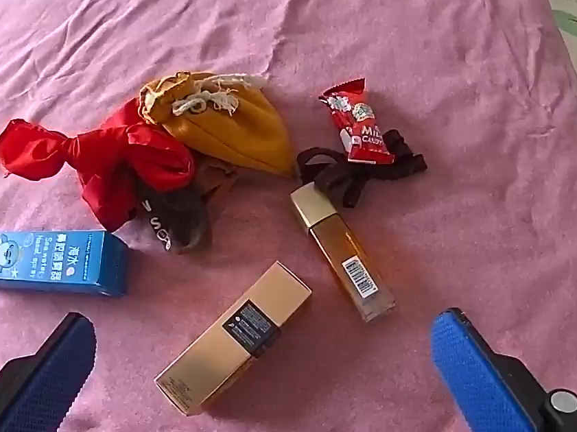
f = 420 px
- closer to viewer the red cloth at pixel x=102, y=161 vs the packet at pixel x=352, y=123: red cloth
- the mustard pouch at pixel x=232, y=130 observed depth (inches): 13
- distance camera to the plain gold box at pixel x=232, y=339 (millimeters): 275
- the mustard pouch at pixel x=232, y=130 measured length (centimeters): 13
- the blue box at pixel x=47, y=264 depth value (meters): 0.31
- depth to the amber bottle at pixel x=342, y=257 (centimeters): 31
